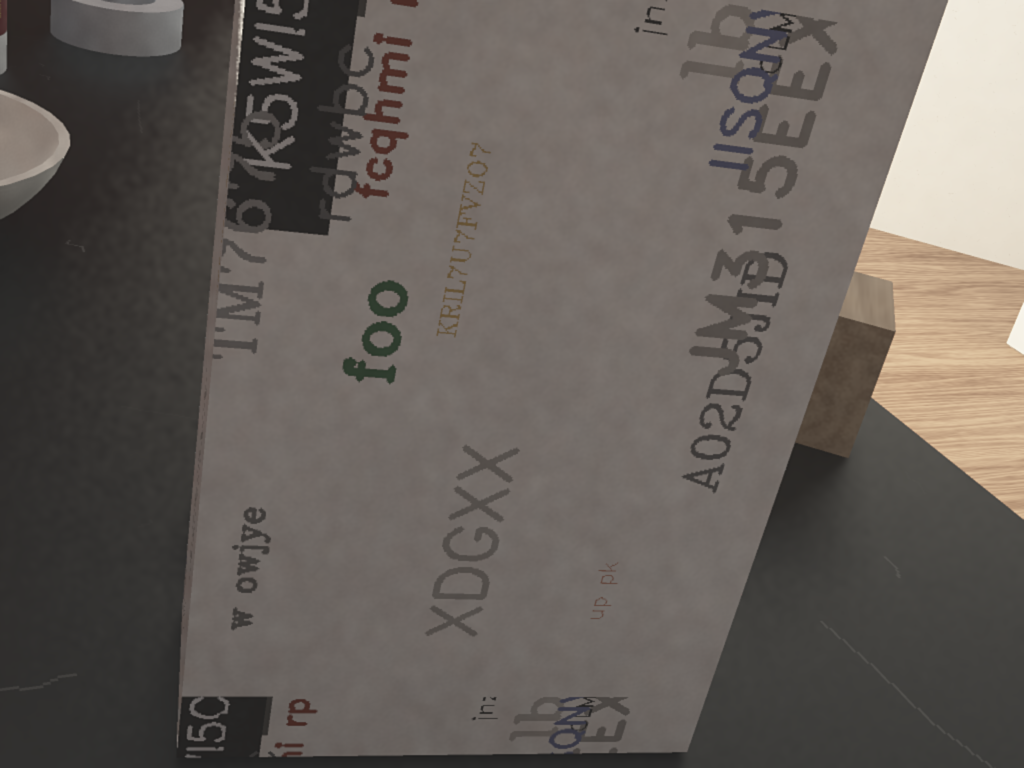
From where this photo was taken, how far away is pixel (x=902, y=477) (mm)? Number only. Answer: 327
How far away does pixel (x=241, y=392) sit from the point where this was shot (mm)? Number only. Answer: 165
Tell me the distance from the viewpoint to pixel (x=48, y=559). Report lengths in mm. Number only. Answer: 232
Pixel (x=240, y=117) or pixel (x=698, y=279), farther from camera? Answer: pixel (x=698, y=279)
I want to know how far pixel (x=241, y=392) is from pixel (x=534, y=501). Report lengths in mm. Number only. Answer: 47
